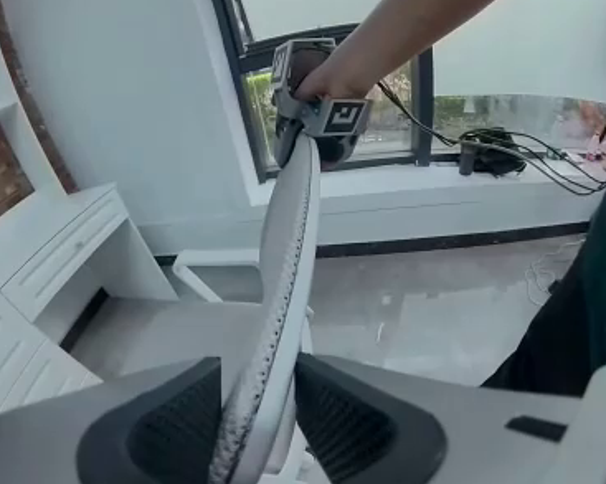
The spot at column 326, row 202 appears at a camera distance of 47.9 inches.
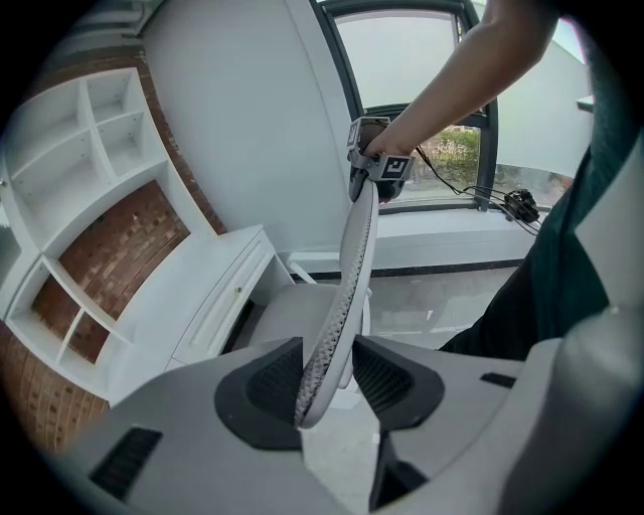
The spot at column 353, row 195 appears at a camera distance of 14.2 inches.
